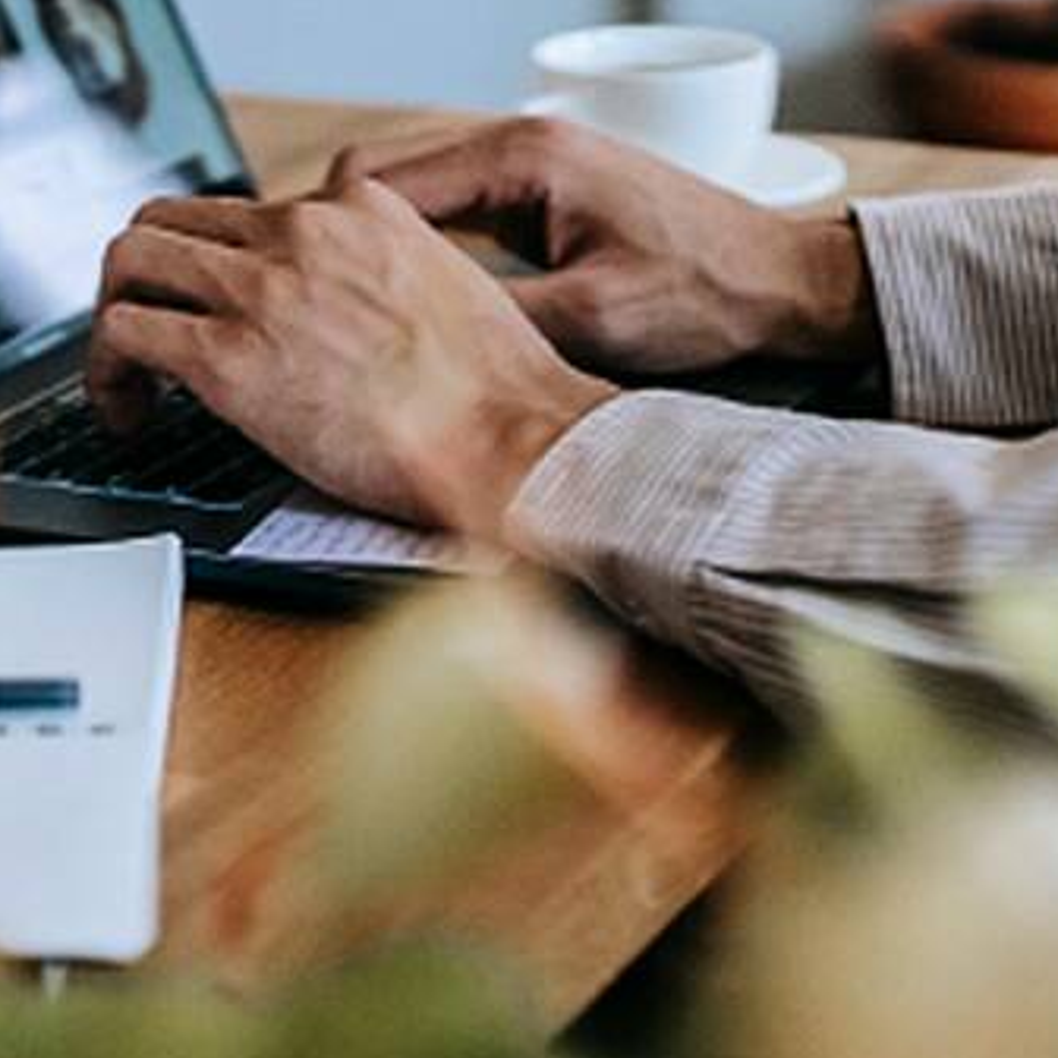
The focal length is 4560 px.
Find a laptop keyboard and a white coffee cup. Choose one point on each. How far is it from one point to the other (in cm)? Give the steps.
Laptop keyboard: at (118, 461), depth: about 117.0 cm
White coffee cup: at (665, 92), depth: about 141.3 cm
Gap across the image: about 20.8 cm
Depth gap = 141.3 - 117.0 = 24.3 cm
Total distance = sqrt(gap across the image^2 + depth gap^2) = sqrt(20.8^2 + 24.3^2) = 32.0 cm
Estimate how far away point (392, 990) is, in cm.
57.0
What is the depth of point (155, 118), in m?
1.407
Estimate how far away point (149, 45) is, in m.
1.411
